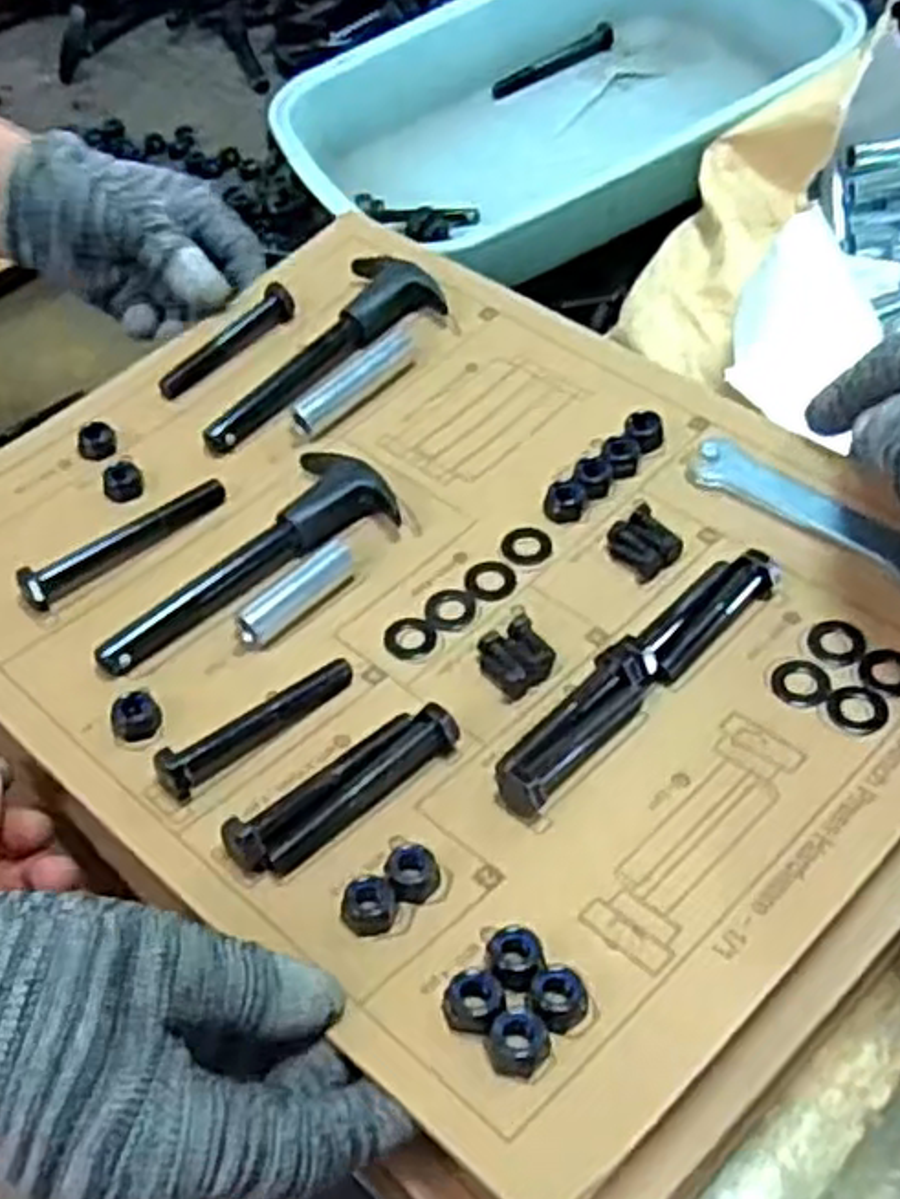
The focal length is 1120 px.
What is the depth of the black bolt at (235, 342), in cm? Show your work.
Edges: (159, 387), (291, 295)
True span ≈ 7.4 cm
Apparent span = √((291 − 159)² + (387 − 295)²) = 161 px
Distance = focal length × true span ÷ apparent span = 1120 × 7.4 ÷ 161 = 51.5 cm
